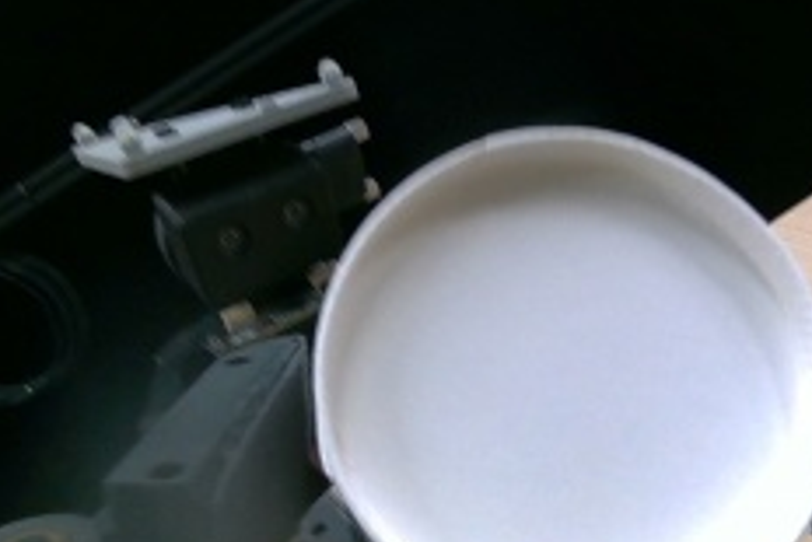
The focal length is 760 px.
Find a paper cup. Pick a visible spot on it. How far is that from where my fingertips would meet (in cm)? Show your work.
Where the fingertips would meet: at (541, 396), depth ≈ 11.2 cm
Paper cup: at (579, 365), depth ≈ 8.3 cm
Forward = object depth - fingertip depth = 8.3 - 11.2 = -2.9 cm
Right of the fingertips ≈ 0.2 cm
Down from the fingertips ≈ -0.6 cm
Total distance = √(forward² + right² + down²) = √((-2.9)² + 0.2² + (-0.6)²) = 3.0 cm
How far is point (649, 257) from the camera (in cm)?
8.5
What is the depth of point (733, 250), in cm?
8.4
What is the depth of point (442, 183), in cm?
8.3
